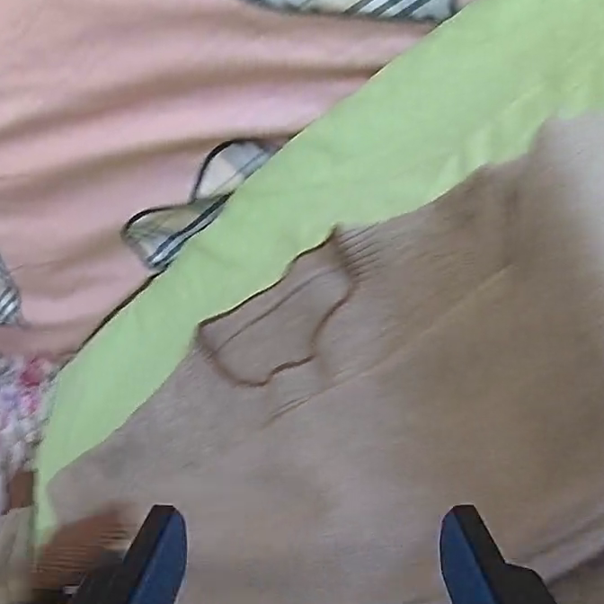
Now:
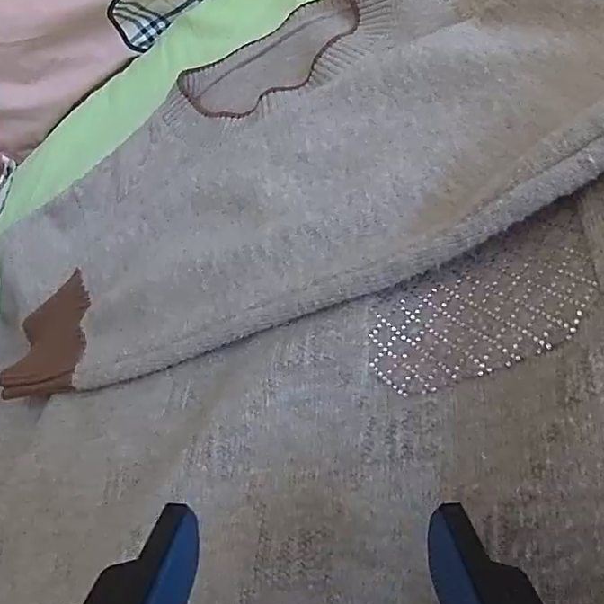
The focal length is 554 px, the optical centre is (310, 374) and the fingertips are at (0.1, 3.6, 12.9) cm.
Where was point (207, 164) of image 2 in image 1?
[232, 436]
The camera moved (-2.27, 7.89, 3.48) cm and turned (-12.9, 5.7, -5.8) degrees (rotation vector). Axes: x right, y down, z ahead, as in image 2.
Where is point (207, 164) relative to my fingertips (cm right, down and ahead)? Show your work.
Same point in image 1: (232, 436)
Lens distortion: too large to triangulate
Estimated depth ≈ 30.2 cm
Right of the camera ≈ -6.0 cm
Down from the camera ≈ -12.2 cm
Offset = (right, down, depth) - fingertips = (-6.0, -12.2, 30.2) - (0.1, 3.6, 12.9) = (-6.1, -15.8, 17.3) cm
Between the fingers? no
